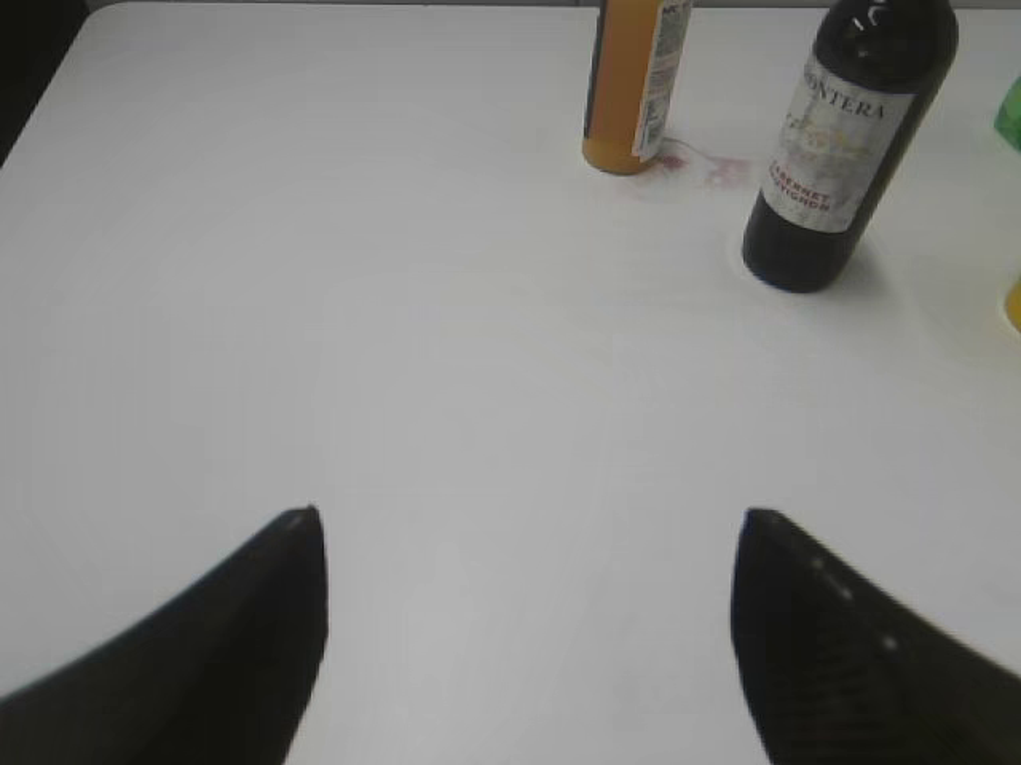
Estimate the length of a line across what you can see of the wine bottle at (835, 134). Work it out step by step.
Physical size: about 5.8 cm
Endpoints: (786, 116), (900, 158)
Size in the image = sqrt((900 - 786)^2 + (158 - 116)^2) = 121 px
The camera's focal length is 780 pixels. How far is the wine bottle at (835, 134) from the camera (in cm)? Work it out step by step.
Depth = focal length * physical size / size in the image = 780 * 5.8 / 121 = 37.4 cm
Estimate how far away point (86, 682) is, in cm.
7.3
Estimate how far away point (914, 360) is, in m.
0.425
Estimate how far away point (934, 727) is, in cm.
6.7
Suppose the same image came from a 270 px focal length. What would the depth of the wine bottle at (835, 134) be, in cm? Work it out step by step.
Depth = focal length * physical size / size in the image = 270 * 5.8 / 121 = 12.9 cm
